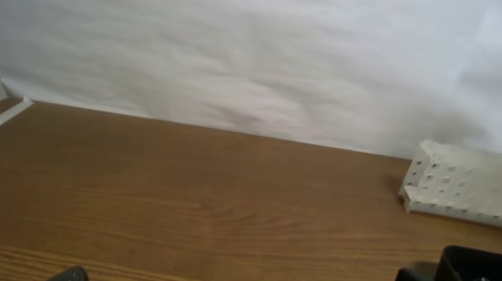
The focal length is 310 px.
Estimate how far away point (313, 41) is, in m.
0.540
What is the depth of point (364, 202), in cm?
46.3
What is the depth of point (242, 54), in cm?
56.5
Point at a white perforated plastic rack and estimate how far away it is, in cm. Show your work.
Location: (487, 187)
Opposite edges: (471, 220), (484, 151)
Size in pixels = sqrt((484 - 471)^2 + (220 - 151)^2) = 70 px
Actual size ≈ 10.1 cm
Depth = focal length * actual size / size in pixels = 310 * 10.1 / 70 = 44.7 cm
